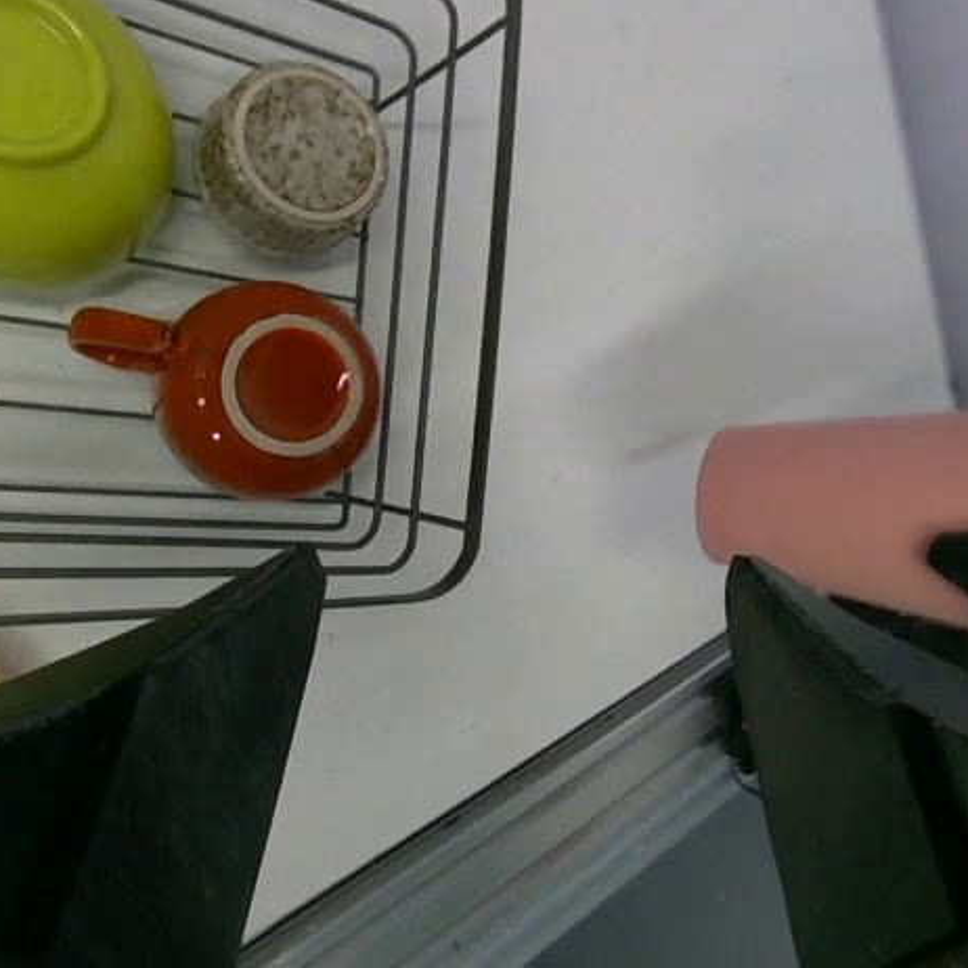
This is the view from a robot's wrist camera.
how wide would u say the speckled cup near (290,151) is
roughly 2.9 inches
Using depth, how far is the speckled cup near (290,151) from the lime-green bowl near (28,118)?
roughly 3.5 inches
the lime-green bowl near (28,118) or the speckled cup near (290,151) nearer to camera
the lime-green bowl
